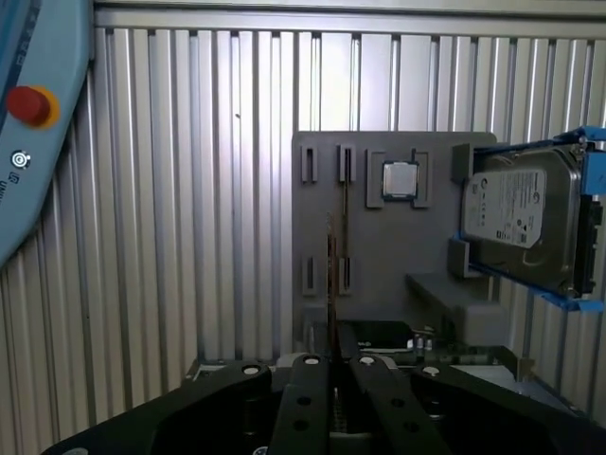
**How far is pixel [55, 19] away from pixel [257, 289]?
A) 18.4 centimetres
B) 30.2 centimetres
C) 11.2 centimetres
D) 6.8 centimetres**
B)

**Compare the depth of pixel [494, 375] and pixel [55, 19]; which is closer to the camera?
A) pixel [55, 19]
B) pixel [494, 375]**
A)

**I'd like the distance from the camera to pixel [7, 222].
A) 72.1 centimetres
B) 153.2 centimetres
C) 16.0 centimetres
D) 33.9 centimetres**
D)

**Determine the distance from pixel [428, 233] to pixel [146, 128].
A) 9.6 centimetres
B) 29.9 centimetres
C) 16.9 centimetres
D) 52.9 centimetres**
B)

**What's the depth to pixel [230, 189]?
A) 60.7 centimetres
B) 37.5 centimetres**
B)

**Give the depth of pixel [146, 128] relative to the camera.
A) 7.7 centimetres
B) 16.7 centimetres
C) 78.9 centimetres
D) 36.3 centimetres**
D)

**Q: distance between pixel [230, 189] and pixel [494, 375]?
A) 8.1 centimetres
B) 13.1 centimetres
C) 21.2 centimetres
D) 34.2 centimetres**
D)

